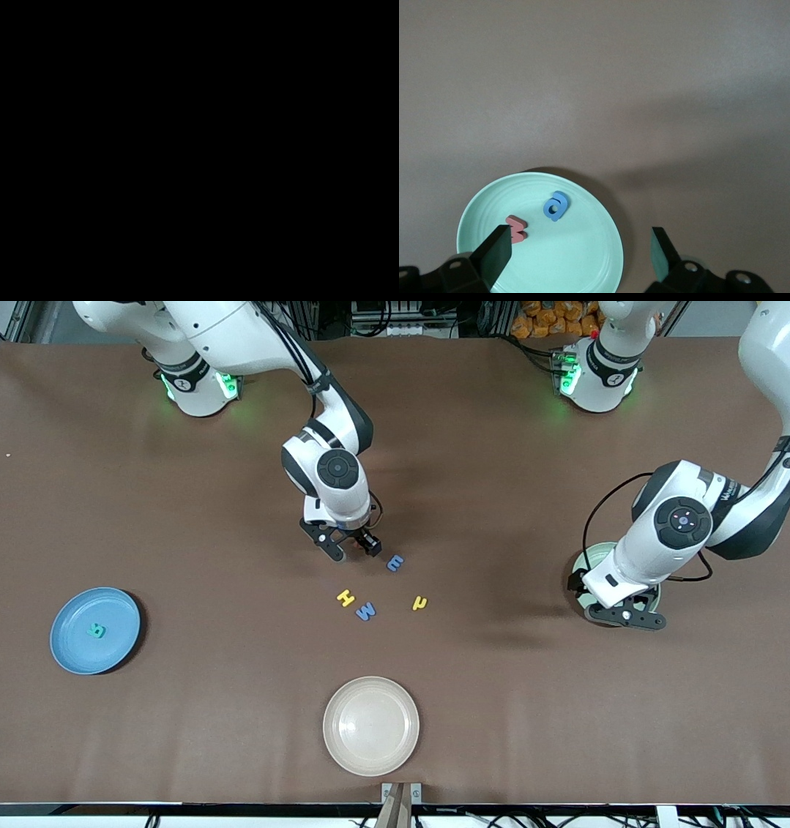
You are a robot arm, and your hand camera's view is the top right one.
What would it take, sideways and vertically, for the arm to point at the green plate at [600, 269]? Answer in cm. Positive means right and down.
(+1.6, +9.6)

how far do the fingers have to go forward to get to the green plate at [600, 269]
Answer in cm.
11.7

